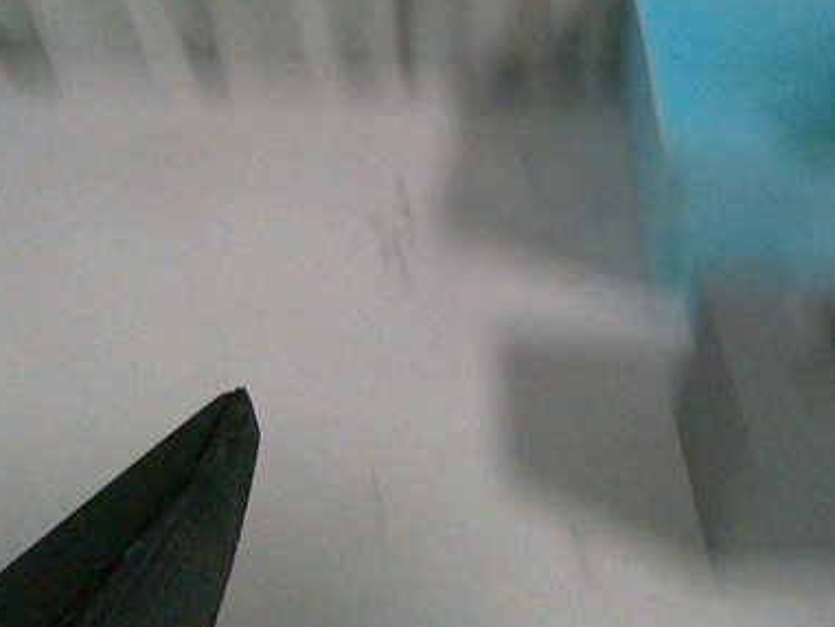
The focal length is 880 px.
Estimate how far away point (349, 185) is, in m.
0.526
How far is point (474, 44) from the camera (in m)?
0.618
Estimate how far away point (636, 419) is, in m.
0.401
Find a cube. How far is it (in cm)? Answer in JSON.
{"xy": [811, 408], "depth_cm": 30.5}
